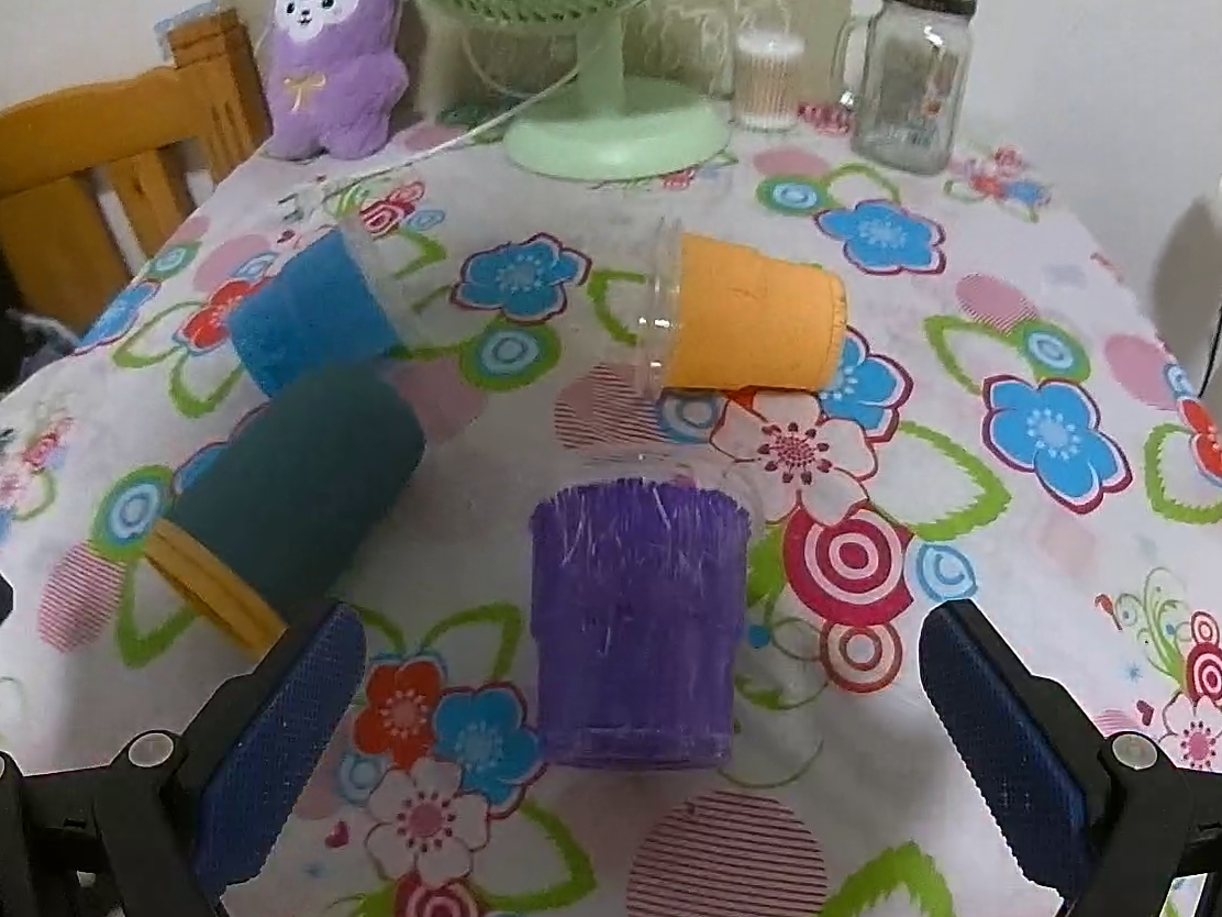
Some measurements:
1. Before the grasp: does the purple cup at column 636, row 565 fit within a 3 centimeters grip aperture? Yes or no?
No.
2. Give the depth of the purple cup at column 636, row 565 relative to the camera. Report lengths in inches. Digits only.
6.6
